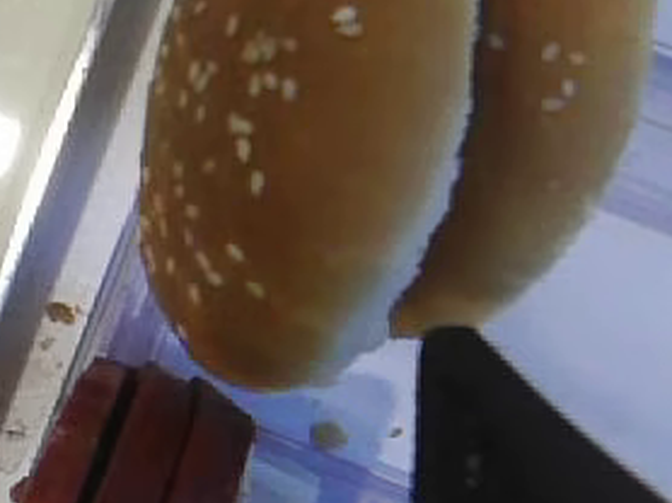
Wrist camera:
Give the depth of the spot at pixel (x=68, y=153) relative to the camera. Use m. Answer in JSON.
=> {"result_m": 0.255}
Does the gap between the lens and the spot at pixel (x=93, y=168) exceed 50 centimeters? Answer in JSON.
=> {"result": false}
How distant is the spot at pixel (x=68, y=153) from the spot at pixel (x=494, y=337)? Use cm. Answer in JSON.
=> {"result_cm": 10.1}
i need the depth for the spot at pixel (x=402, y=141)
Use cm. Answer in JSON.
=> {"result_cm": 14.3}
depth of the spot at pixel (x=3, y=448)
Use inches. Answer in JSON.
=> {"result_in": 10.9}
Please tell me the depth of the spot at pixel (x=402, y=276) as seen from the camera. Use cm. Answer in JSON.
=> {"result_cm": 15.0}
